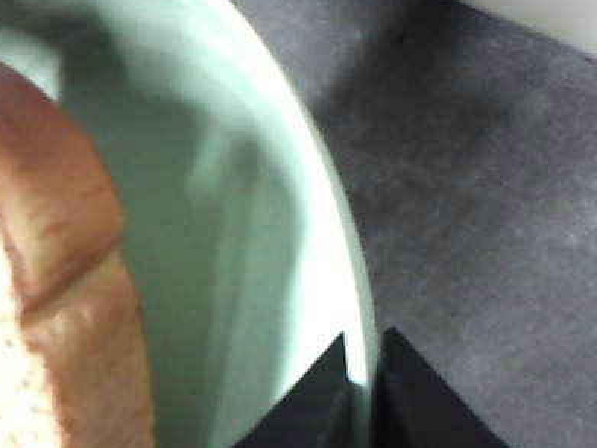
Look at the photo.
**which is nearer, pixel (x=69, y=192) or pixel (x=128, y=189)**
That's pixel (x=69, y=192).

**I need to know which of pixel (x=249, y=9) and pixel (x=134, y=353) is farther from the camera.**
Pixel (x=249, y=9) is further away.

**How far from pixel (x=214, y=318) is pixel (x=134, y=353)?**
They're about 2.4 cm apart.

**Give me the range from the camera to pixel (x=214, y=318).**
16.8 cm from the camera.

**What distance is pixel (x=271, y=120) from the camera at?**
Close to 13.8 cm.

